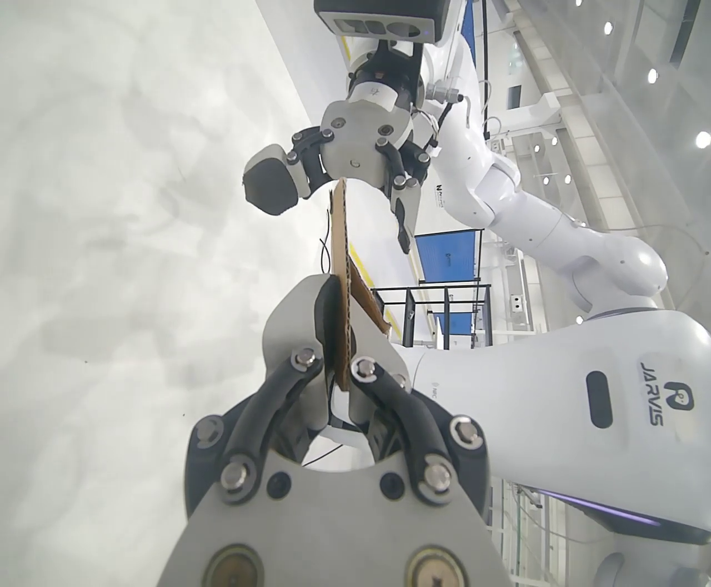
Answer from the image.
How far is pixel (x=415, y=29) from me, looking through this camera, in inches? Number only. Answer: 5.1
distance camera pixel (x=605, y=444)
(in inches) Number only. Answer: 11.3
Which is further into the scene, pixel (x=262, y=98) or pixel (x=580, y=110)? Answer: pixel (x=580, y=110)
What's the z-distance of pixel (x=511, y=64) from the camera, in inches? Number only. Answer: 177.3
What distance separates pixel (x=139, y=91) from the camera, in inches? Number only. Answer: 9.4
